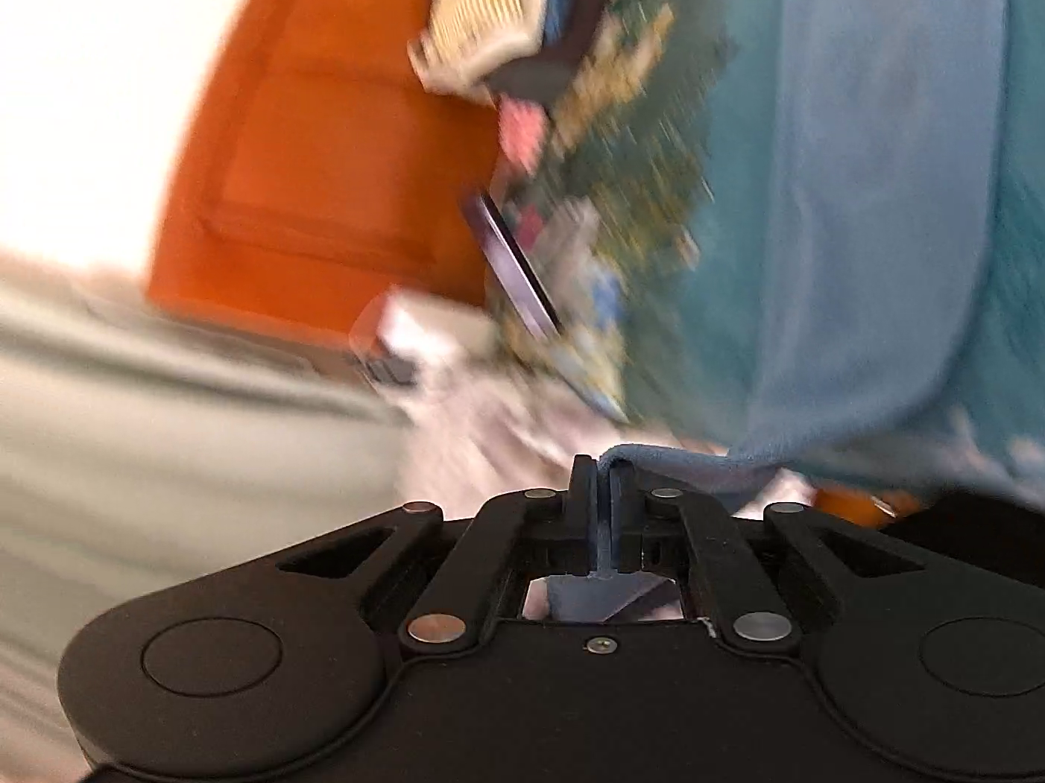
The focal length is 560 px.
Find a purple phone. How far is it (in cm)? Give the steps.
Position in the image: (515, 275)
Endpoints: (470, 196), (549, 335)
Span in pixels = √((549 − 470)² + (335 − 196)²) = 160 px
Real span ≈ 15.8 cm
Distance = focal length × real span / span in pixels = 560 × 15.8 / 160 = 55.3 cm
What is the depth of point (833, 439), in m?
0.231
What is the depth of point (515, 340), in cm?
68.6
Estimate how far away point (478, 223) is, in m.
0.540
